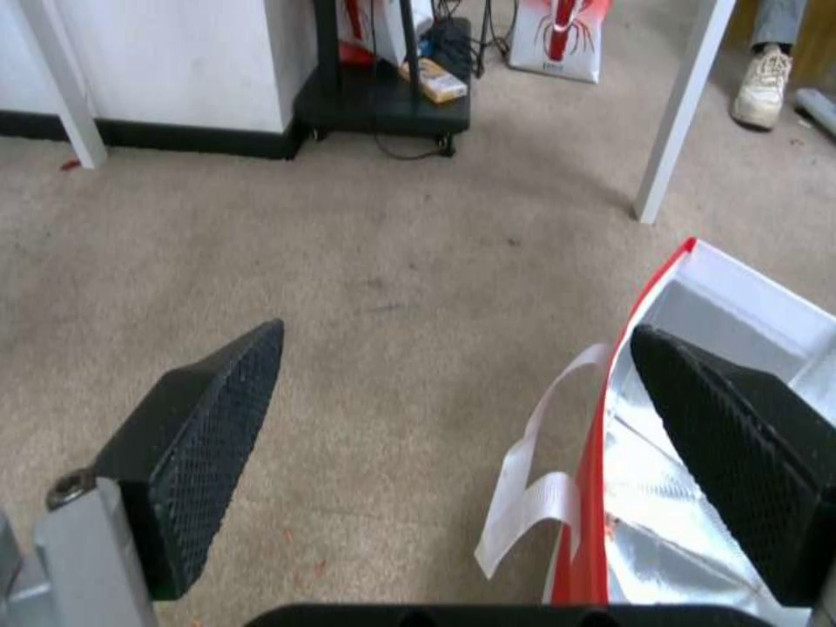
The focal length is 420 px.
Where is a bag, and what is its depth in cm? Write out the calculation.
Position in the image: (556, 42)
Edge pixels: (514, 27), (600, 41)
Size in pixels = √((600 − 514)² + (41 − 27)²) = 87 px
Actual size ≈ 25.5 cm
Distance = focal length × actual size ÷ size in pixels = 420 × 25.5 ÷ 87 = 123.1 cm
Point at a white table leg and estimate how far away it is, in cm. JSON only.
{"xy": [657, 177], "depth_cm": 80.2}
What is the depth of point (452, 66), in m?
1.105
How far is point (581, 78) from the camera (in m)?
1.320
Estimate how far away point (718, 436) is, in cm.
8.8
